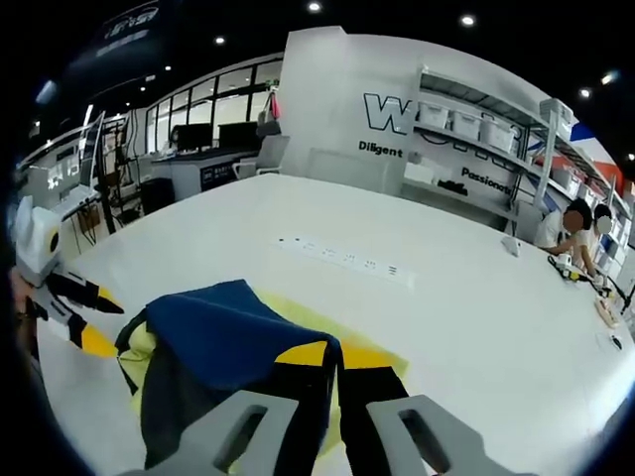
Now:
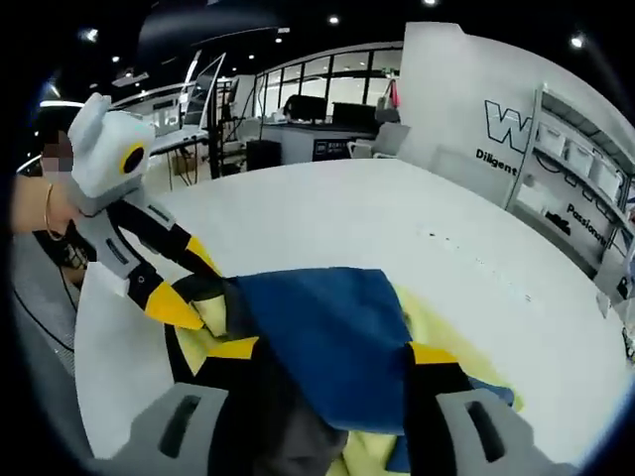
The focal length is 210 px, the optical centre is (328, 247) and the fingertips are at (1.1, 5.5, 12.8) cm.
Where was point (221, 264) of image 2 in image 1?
[122, 300]
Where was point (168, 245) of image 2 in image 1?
[86, 297]
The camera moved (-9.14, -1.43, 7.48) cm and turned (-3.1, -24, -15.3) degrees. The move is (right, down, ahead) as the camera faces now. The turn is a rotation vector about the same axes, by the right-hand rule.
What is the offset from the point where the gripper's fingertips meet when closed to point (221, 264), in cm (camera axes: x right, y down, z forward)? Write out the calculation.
In image 1: (122, 300)
Lens distortion: too large to triangulate
Estimated depth ≈ 23.8 cm
Right of the camera ≈ -13.3 cm
Down from the camera ≈ 2.1 cm
Offset = (right, down, depth) - fingertips = (-13.3, 2.1, 23.8) - (1.1, 5.5, 12.8) = (-14.4, -3.4, 11.0) cm
Is that point where the fingertips would close? no
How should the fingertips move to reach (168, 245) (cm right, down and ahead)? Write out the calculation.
In image 1: (86, 297)
Lens distortion: too large to triangulate
Estimated depth ≈ 14.4 cm
Right of the camera ≈ -13.9 cm
Down from the camera ≈ -0.2 cm
Offset = (right, down, depth) - fingertips = (-13.9, -0.2, 14.4) - (1.1, 5.5, 12.8) = (-15.0, -5.7, 1.6) cm
Is that point where the fingertips would close? no
